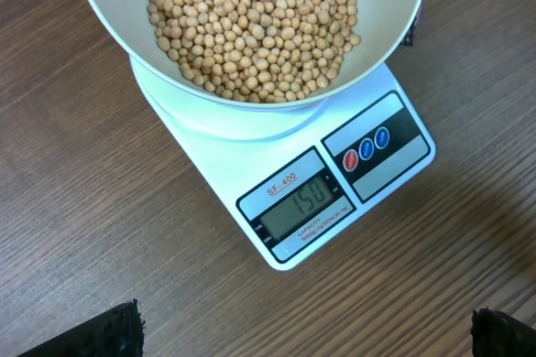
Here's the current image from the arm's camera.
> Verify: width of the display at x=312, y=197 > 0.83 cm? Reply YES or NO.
YES
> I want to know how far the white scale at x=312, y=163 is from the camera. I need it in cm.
around 25.0 cm
